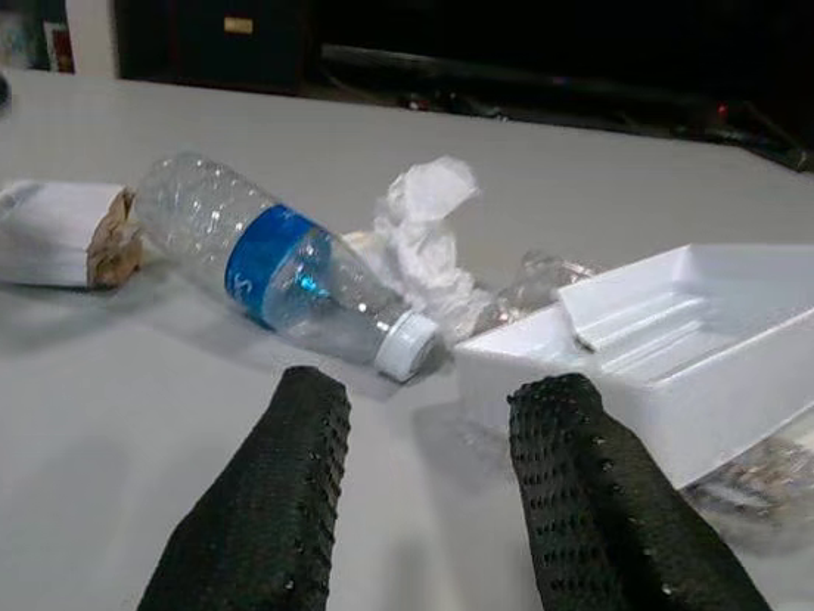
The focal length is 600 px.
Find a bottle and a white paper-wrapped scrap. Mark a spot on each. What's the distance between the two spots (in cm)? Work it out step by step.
Bottle: pixel (249, 250), depth ≈ 25.7 cm
White paper-wrapped scrap: pixel (62, 235), depth ≈ 27.2 cm
Difference across the image ≈ 9.0 cm
Depth difference = 27.2 - 25.7 = 1.5 cm
Straight-line distance = sqrt(difference across the image^2 + depth difference^2) = sqrt(9.0^2 + 1.5^2) = 9.1 cm
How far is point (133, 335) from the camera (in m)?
0.260
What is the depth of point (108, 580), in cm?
16.1
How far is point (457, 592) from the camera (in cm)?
17.3
